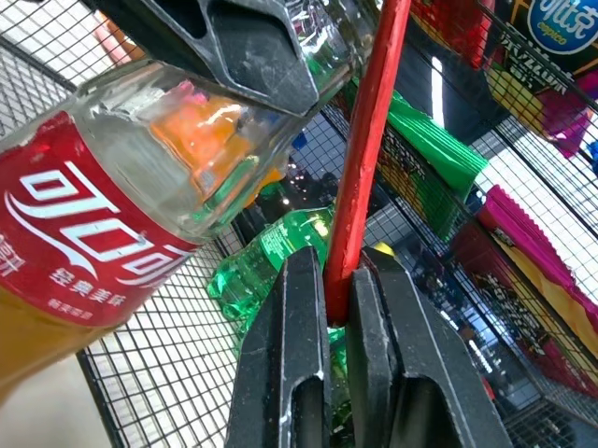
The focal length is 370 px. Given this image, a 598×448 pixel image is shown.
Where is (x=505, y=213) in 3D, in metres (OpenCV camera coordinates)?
(0.118, -0.006, 0.205)

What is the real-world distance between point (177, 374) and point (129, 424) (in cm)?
5.8

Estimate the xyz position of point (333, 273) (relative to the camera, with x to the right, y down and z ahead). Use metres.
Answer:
(0.009, 0.012, 0.085)

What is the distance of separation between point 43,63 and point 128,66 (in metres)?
0.336

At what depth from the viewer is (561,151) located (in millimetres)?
359

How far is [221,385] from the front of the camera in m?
0.273

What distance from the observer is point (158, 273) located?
103 millimetres

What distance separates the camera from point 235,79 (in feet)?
0.250

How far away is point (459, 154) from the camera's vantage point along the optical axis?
0.216 meters

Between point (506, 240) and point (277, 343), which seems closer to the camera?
point (277, 343)

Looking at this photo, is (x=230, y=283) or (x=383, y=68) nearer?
(x=383, y=68)

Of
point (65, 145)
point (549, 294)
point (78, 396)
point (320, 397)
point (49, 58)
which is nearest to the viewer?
point (320, 397)

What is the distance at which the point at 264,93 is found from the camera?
3.19 inches

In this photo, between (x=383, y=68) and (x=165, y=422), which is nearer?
(x=383, y=68)

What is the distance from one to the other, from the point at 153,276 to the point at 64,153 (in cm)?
3.9

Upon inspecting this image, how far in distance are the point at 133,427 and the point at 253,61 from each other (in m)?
0.181

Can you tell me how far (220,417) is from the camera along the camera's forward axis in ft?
0.801

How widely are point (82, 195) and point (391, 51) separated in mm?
79

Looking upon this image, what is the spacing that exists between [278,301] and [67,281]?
54 mm

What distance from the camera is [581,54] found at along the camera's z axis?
26.4 centimetres

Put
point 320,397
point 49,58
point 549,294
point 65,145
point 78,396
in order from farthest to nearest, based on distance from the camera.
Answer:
point 49,58
point 549,294
point 78,396
point 65,145
point 320,397

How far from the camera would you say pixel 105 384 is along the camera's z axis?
0.179m

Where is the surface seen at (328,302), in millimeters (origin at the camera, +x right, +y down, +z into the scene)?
(8, 18, 84)
